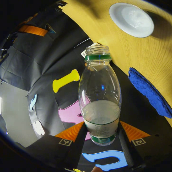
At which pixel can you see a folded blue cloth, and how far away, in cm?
(151,93), 23.1 cm

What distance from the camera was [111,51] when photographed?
16.84 inches

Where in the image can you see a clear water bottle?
[100, 95]

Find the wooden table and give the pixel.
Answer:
(171,57)

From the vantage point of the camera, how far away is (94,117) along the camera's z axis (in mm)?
95

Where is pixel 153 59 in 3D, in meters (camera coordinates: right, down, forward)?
(0.171, -0.084, 0.134)

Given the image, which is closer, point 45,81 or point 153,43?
point 153,43

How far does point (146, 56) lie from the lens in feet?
0.510

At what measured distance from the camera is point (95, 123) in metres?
0.095

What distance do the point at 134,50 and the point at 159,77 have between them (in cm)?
13.1

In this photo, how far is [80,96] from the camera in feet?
0.327

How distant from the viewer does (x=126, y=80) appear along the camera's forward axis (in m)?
0.476

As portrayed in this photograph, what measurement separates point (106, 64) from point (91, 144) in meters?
0.515

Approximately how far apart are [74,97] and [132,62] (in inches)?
18.71

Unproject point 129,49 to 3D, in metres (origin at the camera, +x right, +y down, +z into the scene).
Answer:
(0.150, -0.160, 0.226)

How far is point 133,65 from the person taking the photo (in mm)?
293

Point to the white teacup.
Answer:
(131,20)

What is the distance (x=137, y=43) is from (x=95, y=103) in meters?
0.218

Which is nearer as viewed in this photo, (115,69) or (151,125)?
(151,125)

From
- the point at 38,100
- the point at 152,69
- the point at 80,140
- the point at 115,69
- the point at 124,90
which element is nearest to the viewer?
the point at 80,140

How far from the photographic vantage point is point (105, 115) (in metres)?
0.091
